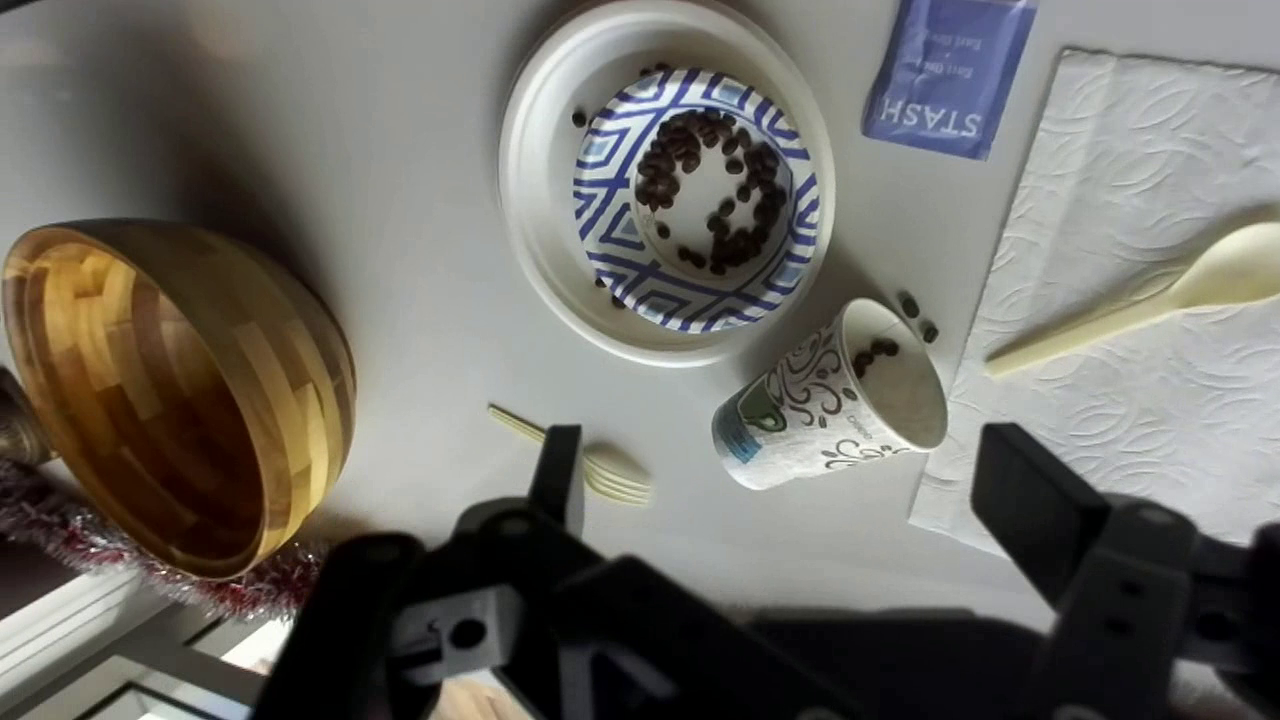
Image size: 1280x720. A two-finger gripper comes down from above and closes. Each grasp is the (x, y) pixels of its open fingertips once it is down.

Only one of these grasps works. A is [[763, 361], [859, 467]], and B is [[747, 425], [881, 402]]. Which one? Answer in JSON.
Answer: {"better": "A", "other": "too_narrow"}

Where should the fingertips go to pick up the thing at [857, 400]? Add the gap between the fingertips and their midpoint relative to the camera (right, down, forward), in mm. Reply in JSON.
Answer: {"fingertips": [[757, 361], [857, 472]], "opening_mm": 85, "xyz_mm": [93, 30, 420]}

